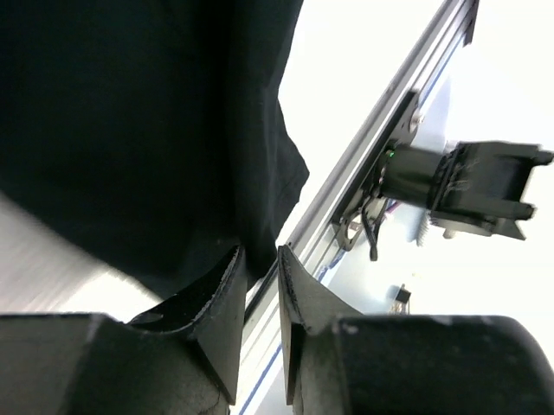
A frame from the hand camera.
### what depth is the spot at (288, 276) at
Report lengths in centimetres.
10.4

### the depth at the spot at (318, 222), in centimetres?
30.6

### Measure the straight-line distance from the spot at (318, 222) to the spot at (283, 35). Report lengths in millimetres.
175

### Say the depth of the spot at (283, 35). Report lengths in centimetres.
16.3

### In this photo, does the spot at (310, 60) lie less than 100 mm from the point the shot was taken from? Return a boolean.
False

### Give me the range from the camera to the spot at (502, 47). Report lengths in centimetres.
50.5

